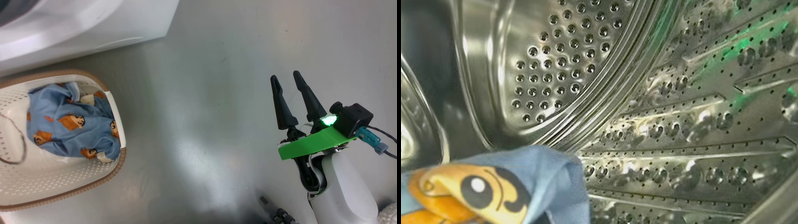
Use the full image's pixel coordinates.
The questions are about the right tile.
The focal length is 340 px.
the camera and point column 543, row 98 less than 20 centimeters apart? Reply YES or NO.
NO.

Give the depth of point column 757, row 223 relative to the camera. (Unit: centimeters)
The depth is 13.6 centimeters.

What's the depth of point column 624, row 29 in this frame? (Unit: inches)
15.1 inches from the camera.

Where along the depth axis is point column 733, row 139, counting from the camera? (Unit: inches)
The camera is 10.8 inches from point column 733, row 139.

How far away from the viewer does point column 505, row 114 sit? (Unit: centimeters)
Estimated at 37.6 centimeters.

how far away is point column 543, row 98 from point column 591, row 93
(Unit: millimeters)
The distance is about 55 millimeters.

